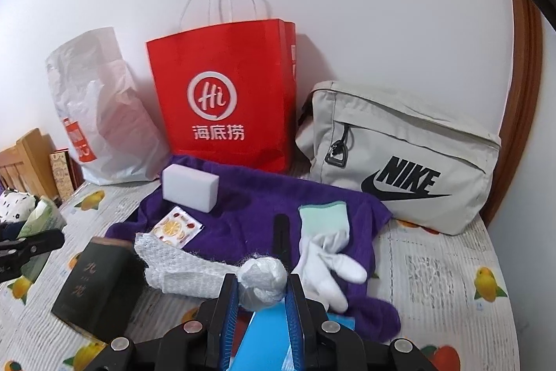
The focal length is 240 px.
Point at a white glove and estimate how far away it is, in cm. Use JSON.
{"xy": [325, 254], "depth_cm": 25.2}
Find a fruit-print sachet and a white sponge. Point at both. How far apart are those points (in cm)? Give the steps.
Fruit-print sachet: pixel (175, 230), depth ~ 33.4 cm
White sponge: pixel (190, 187), depth ~ 33.4 cm
Offset across the image ~ 6.6 cm
Depth offset = 33.4 - 33.4 = 0.0 cm
Straight-line distance = sqrt(offset across the image**2 + depth offset**2) = sqrt(6.6**2 + 0.0**2) = 6.6 cm
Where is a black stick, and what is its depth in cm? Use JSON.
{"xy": [281, 238], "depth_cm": 32.4}
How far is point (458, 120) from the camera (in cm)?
25.5
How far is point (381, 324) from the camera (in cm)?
20.7
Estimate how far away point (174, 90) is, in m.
0.348
